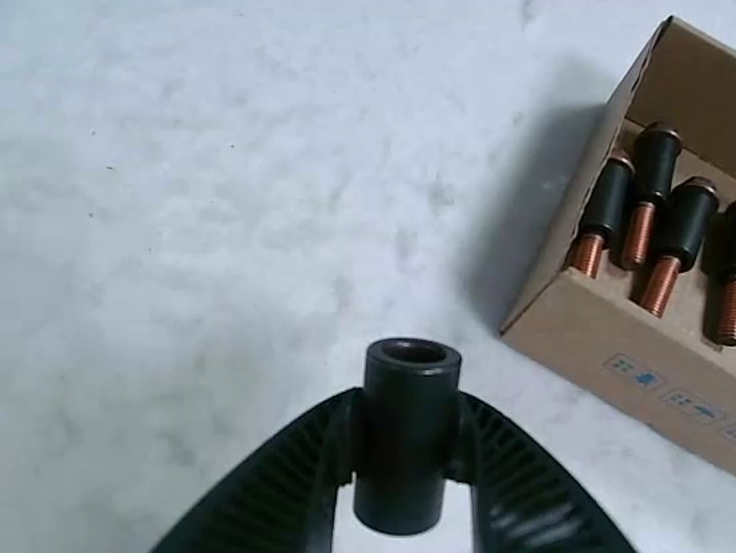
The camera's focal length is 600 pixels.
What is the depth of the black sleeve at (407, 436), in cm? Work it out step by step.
Actual size ≈ 2.0 cm
Edges: (363, 432), (457, 442)
Apparent size = √((457 − 363)² + (442 − 432)²) = 95 px
Distance = focal length × actual size ÷ apparent size = 600 × 2.0 ÷ 95 = 12.6 cm
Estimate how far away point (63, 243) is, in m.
0.214
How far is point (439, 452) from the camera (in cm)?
12.5
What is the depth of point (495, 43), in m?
0.297
